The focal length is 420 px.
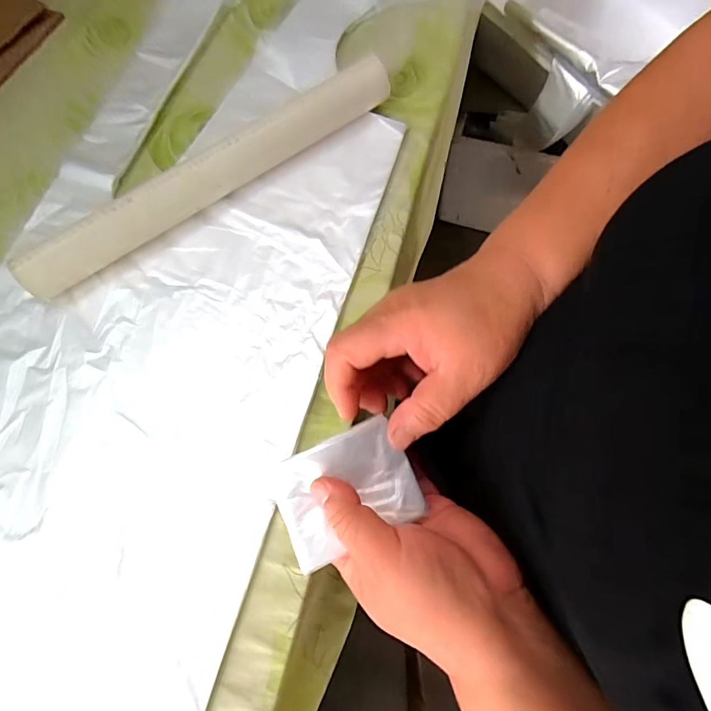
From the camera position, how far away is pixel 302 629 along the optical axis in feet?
1.079

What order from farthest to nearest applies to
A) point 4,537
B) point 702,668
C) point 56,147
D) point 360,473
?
1. point 56,147
2. point 4,537
3. point 360,473
4. point 702,668

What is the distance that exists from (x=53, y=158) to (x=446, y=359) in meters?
0.432

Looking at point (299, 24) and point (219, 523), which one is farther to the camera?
point (299, 24)

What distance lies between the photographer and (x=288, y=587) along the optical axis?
285mm

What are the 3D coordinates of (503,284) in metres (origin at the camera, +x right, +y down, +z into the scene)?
(0.084, -0.040, 0.240)

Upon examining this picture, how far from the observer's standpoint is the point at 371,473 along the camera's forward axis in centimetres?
26.4

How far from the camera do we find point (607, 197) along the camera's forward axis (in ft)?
0.793

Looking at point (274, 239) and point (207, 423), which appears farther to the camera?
point (274, 239)

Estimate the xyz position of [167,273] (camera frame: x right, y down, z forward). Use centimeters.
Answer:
(-16.2, -7.0, 36.6)

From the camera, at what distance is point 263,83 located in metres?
0.427

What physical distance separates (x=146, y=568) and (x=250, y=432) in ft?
0.373

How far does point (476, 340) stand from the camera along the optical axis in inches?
9.05

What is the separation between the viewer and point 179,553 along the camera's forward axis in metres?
0.295

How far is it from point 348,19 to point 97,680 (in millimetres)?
609

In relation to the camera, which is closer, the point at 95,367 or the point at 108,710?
the point at 108,710

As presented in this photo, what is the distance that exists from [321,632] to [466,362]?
0.845 feet

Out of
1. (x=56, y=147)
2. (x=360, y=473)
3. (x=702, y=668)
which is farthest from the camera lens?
(x=56, y=147)

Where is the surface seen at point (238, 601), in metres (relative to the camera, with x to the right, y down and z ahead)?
(-0.078, 0.164, 0.280)

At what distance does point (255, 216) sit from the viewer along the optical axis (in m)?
0.378

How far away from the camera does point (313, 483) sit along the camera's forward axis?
248 mm

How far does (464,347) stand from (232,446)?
189mm

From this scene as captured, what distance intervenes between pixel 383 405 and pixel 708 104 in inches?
9.60
